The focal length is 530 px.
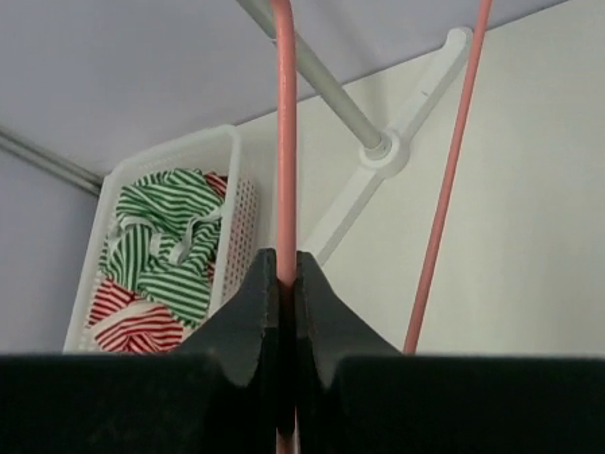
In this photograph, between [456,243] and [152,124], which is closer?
[456,243]

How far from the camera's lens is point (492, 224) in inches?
22.05

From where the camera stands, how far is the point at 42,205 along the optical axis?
0.95m

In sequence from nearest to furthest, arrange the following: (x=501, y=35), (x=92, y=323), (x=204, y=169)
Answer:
(x=501, y=35) → (x=92, y=323) → (x=204, y=169)

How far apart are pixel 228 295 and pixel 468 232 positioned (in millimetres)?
278

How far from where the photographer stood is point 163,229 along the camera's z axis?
65.7 centimetres

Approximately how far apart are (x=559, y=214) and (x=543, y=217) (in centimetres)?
1.5

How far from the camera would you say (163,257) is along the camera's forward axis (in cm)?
63.4

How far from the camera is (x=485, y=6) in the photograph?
60.3 centimetres

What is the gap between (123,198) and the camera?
2.229ft

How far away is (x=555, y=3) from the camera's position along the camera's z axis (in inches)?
24.27

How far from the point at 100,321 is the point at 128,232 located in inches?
5.10

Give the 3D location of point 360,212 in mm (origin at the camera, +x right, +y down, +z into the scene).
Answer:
(72, -19, 658)

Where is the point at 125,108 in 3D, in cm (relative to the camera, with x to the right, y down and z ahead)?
(-28.0, -18.8, 82.2)

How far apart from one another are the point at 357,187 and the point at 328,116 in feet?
0.50

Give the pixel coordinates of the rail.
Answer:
(262, 8)

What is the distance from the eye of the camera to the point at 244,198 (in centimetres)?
69.1

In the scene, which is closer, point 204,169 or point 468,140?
point 468,140
